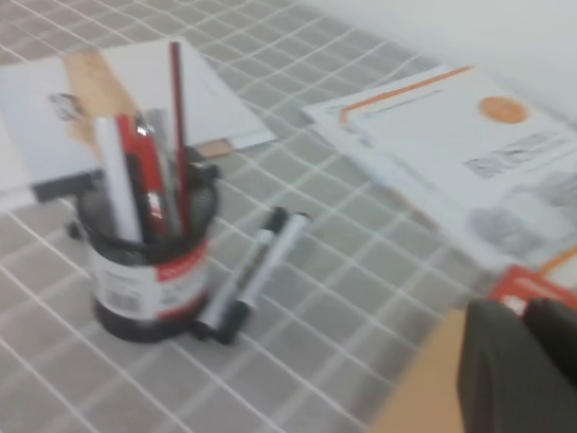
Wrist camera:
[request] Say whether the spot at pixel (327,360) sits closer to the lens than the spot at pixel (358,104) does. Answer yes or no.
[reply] yes
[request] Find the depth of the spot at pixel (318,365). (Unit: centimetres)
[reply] 44.2
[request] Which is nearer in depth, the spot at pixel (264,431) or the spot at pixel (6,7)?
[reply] spot at pixel (264,431)
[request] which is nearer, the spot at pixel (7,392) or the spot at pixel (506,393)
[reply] spot at pixel (506,393)
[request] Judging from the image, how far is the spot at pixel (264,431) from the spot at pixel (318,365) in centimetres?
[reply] 6.2
